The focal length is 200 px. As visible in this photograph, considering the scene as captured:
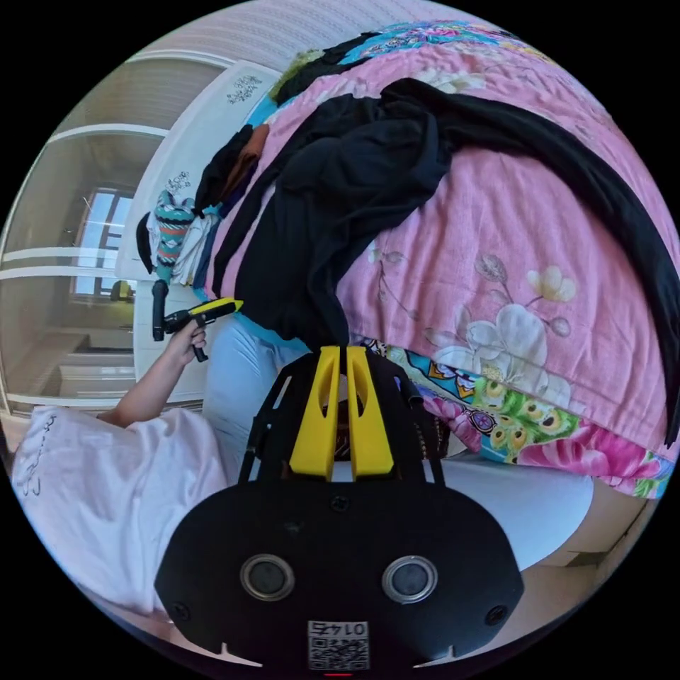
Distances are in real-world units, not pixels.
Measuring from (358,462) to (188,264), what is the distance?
39.62 inches

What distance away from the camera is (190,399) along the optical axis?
135.5 centimetres

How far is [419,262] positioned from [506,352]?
0.387 ft

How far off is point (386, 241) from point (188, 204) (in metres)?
0.92

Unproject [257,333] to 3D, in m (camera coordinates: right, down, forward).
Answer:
(-0.228, -0.037, 0.522)

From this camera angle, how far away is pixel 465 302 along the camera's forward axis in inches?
6.02

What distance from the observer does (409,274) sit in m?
0.19

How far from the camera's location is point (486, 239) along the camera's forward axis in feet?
0.44

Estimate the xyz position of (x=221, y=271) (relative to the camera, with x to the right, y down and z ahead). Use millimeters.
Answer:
(-380, -240, 546)

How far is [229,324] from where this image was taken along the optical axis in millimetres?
556

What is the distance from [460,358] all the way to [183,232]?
3.137 ft

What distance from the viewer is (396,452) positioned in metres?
0.06

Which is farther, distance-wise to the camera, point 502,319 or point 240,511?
point 502,319

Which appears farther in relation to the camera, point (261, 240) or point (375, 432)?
point (261, 240)

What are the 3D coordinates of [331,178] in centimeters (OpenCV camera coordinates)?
(-1.1, -23.3, 21.8)

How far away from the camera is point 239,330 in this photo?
1.745 ft

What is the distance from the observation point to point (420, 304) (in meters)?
0.18

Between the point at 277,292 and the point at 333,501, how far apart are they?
0.36m

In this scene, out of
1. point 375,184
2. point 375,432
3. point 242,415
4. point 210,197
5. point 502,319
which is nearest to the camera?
point 375,432

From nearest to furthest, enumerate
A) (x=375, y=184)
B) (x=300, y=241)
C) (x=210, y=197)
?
(x=375, y=184) < (x=300, y=241) < (x=210, y=197)

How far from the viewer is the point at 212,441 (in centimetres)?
22.0

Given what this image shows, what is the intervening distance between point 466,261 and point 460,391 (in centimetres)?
12.6

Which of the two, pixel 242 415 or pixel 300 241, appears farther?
pixel 242 415
